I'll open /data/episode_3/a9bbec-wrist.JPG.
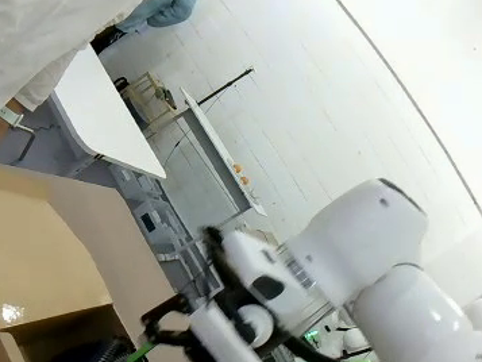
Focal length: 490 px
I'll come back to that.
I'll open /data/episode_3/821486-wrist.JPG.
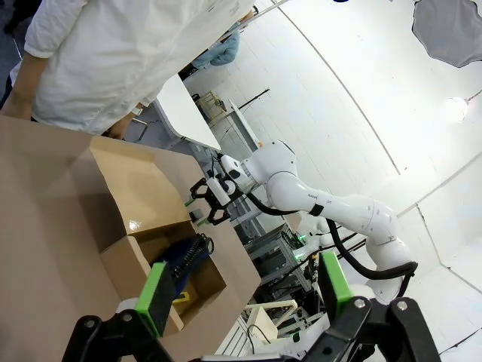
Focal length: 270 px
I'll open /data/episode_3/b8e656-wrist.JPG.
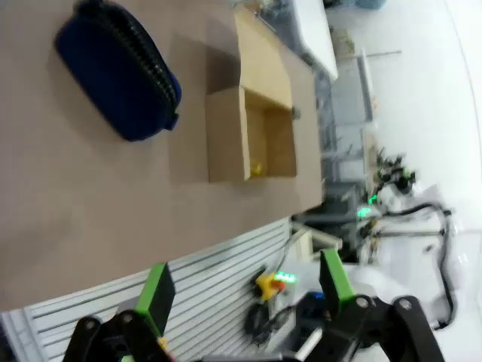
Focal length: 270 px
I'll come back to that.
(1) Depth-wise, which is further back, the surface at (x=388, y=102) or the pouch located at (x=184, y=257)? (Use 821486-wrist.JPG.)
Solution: The surface at (x=388, y=102).
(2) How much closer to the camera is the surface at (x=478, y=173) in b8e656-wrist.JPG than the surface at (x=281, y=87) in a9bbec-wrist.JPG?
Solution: 1.51 meters.
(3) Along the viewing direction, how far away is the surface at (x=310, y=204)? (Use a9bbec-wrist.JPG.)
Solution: ~4.28 meters.
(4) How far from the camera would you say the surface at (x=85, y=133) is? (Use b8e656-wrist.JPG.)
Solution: ~0.32 meters.
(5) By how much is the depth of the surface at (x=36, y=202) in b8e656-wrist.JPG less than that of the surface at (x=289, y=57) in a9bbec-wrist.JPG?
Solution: 4.18 meters.
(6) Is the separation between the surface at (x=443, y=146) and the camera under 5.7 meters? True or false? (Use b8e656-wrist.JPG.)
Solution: True.
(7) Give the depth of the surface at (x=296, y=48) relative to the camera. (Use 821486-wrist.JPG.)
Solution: ~4.18 meters.
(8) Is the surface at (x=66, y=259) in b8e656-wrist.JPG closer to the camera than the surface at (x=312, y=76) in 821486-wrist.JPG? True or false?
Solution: True.
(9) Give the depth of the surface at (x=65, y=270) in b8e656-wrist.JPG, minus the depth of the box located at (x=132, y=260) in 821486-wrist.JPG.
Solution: -0.12 meters.
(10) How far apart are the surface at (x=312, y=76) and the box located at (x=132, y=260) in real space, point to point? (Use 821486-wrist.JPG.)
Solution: ~4.38 meters.
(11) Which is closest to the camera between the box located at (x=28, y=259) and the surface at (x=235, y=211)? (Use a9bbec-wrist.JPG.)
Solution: The box located at (x=28, y=259).
